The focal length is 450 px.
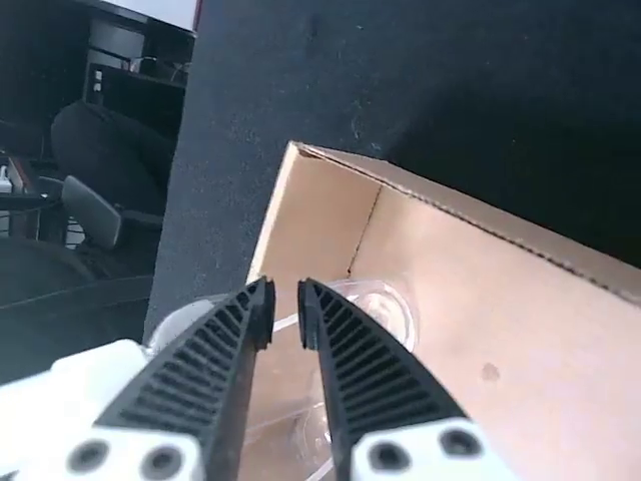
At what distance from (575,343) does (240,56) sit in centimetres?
20.2

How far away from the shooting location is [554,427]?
144mm

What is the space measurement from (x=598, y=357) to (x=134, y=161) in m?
0.655

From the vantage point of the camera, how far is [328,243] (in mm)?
181

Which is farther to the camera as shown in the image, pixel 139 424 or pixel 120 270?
pixel 120 270

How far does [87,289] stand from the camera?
57.9 centimetres

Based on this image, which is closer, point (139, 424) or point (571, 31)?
point (139, 424)

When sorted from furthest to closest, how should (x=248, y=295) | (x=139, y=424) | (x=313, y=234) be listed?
(x=313, y=234) > (x=248, y=295) > (x=139, y=424)

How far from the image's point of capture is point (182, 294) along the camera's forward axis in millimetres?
305

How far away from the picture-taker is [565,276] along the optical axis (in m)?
0.138

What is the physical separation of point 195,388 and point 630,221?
0.399 ft

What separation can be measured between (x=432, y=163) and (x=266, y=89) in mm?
102

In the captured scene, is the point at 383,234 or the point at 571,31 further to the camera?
the point at 383,234

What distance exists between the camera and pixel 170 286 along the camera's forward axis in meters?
0.315

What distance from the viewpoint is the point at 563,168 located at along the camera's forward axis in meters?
0.137

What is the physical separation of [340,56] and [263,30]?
5.6 cm

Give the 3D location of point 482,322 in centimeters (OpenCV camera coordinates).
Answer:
(5.8, 2.9, 15.8)

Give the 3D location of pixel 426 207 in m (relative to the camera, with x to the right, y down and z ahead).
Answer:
(0.042, -0.011, 0.169)

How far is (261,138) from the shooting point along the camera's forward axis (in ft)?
0.769

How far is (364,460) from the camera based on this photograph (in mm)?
75

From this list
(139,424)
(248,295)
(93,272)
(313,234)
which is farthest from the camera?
(93,272)

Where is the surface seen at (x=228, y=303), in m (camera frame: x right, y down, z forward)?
(-0.022, 0.017, 0.119)

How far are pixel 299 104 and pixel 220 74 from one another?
6.9 cm
